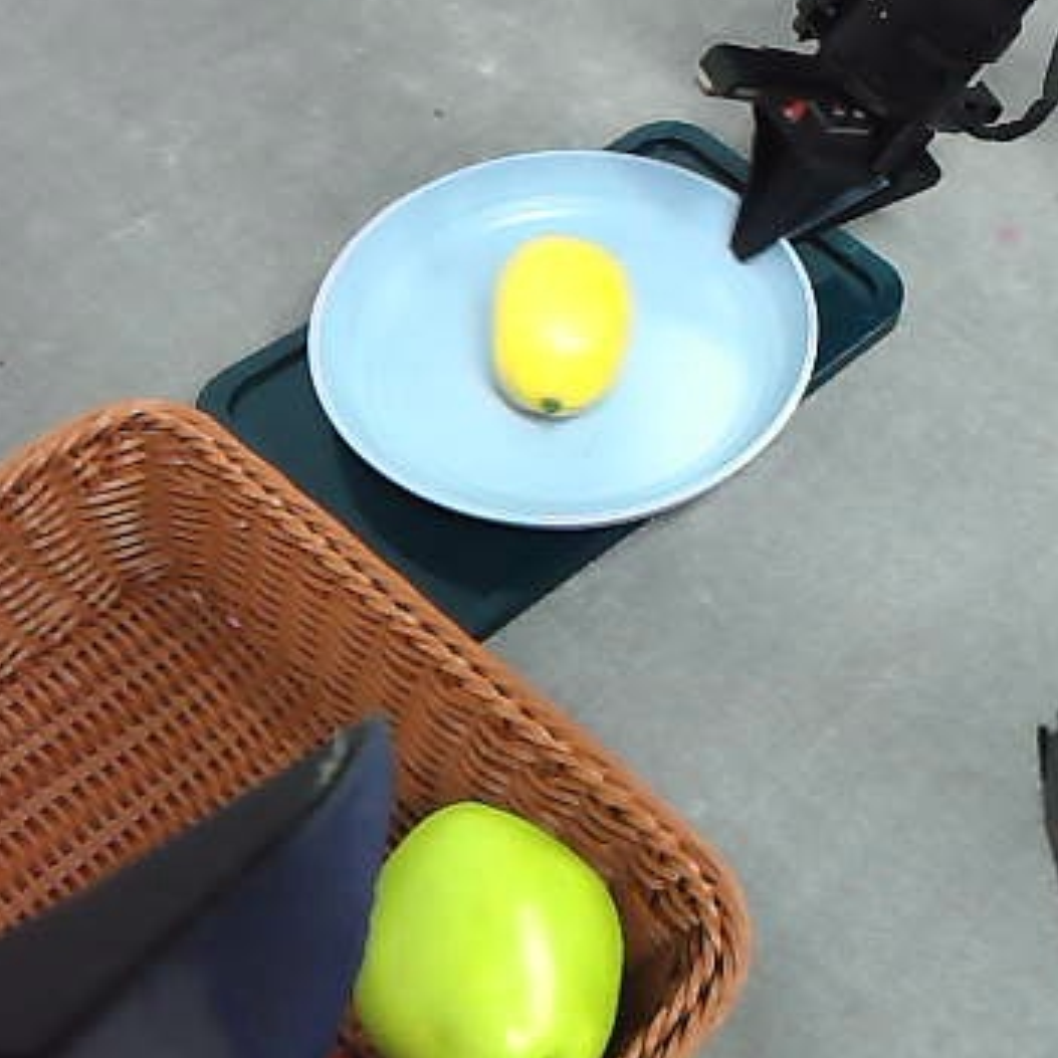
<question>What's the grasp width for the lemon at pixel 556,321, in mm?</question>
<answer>My estimate is 55 millimeters.</answer>
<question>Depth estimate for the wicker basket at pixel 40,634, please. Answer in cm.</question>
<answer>Somewhere near 47.5 centimeters.</answer>
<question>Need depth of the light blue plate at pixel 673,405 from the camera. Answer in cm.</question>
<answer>55.7 centimeters, roughly.</answer>
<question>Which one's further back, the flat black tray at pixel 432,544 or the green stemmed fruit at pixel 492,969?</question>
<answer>I think the flat black tray.</answer>
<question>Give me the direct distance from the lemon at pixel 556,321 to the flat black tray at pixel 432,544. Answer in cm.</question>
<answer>The distance is about 9.7 centimeters.</answer>
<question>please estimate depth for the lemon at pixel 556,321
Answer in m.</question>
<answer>It's about 0.521 meters away.</answer>
